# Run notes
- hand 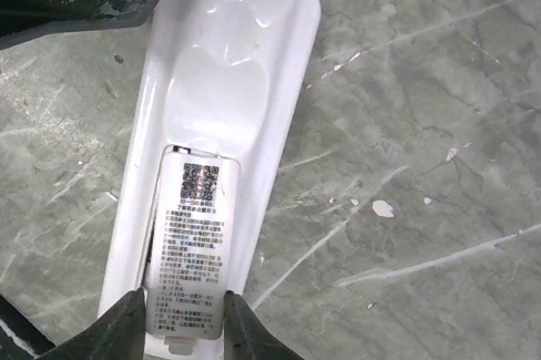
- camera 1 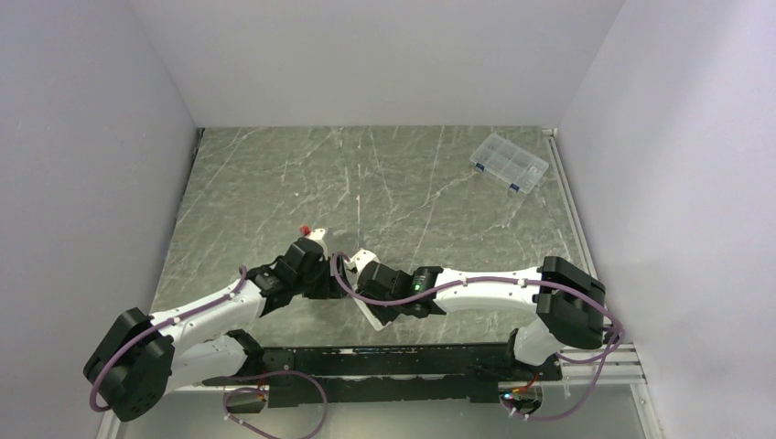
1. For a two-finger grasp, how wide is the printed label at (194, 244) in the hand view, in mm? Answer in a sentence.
A grasp on the printed label at (194, 244) in the hand view requires a jaw opening of about 24 millimeters.
